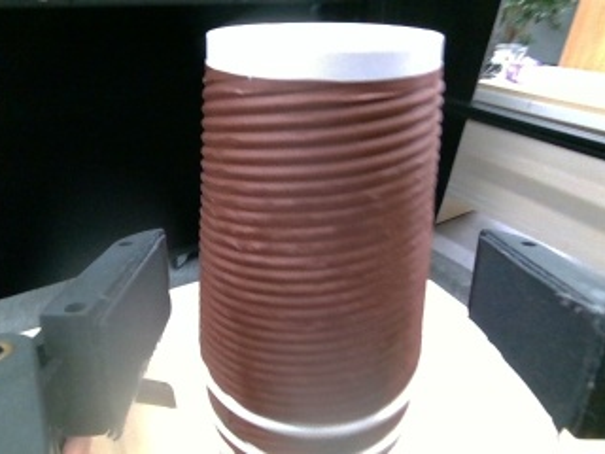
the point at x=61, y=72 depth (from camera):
108 cm
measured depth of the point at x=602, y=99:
132 cm
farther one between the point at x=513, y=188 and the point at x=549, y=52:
the point at x=549, y=52
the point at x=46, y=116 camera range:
112 cm
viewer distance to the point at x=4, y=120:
107 cm
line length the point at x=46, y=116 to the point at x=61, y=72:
13 cm
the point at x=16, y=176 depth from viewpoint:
116 cm
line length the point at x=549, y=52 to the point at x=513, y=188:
317 cm
